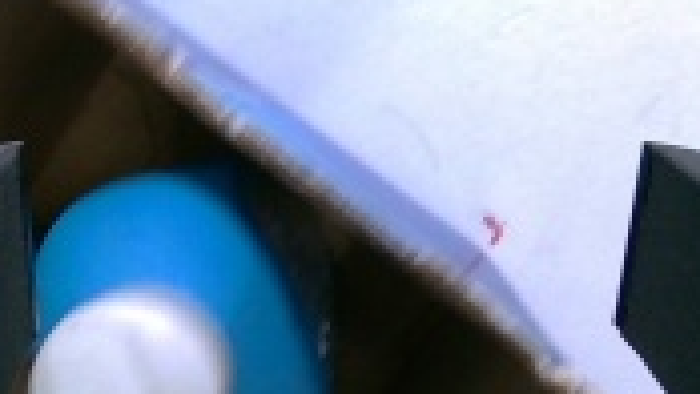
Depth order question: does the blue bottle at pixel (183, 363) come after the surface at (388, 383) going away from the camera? no
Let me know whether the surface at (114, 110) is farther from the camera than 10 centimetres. yes
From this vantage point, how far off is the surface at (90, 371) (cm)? 13.5 centimetres
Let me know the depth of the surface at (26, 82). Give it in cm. 24.0 centimetres
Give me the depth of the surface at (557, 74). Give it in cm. 32.9 centimetres
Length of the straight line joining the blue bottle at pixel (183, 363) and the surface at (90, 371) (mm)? 15 millimetres
